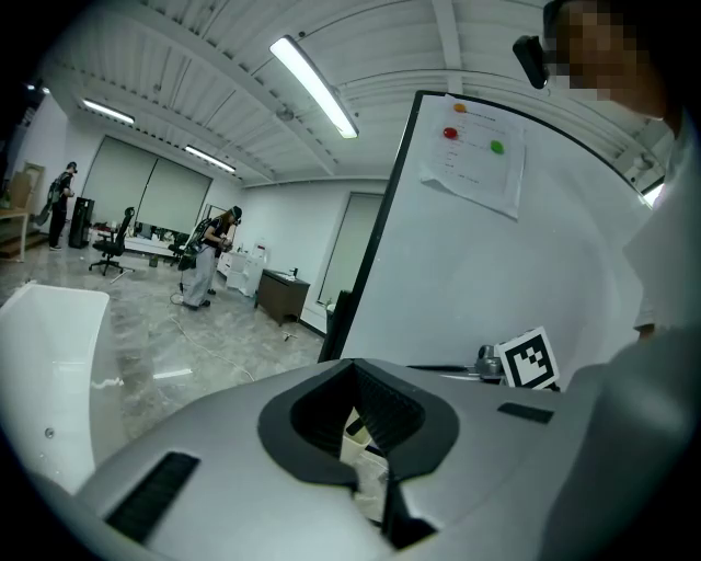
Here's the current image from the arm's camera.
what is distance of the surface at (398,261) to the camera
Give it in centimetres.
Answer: 29.3 centimetres
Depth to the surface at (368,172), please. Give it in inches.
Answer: 97.3 inches
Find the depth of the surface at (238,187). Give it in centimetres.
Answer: 413.7 centimetres
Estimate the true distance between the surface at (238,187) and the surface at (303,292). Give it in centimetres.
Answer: 424.2 centimetres
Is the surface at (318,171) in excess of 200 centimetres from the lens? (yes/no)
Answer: yes
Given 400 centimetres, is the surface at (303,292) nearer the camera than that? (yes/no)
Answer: yes
